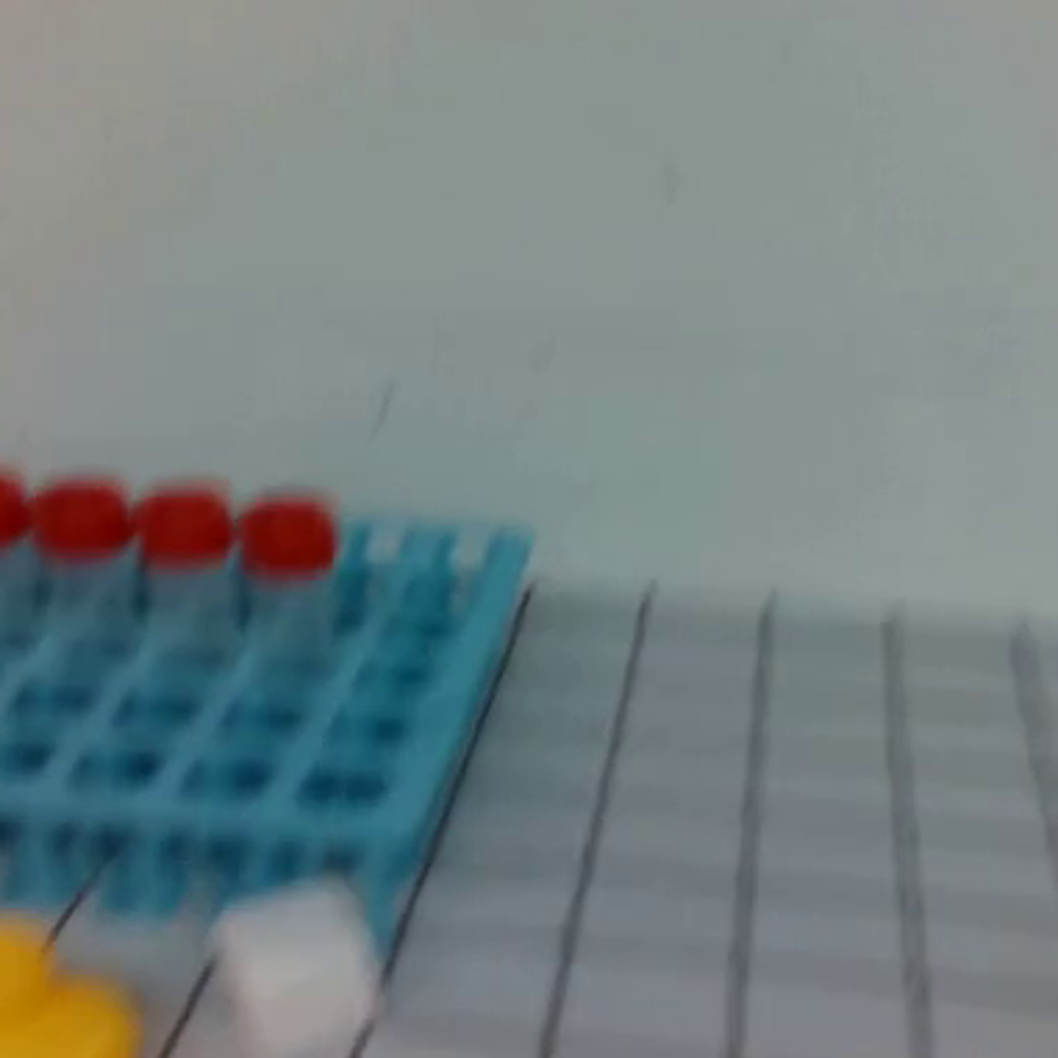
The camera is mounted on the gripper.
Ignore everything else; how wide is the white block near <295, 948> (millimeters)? 38 mm
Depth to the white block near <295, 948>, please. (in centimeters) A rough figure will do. 43 cm
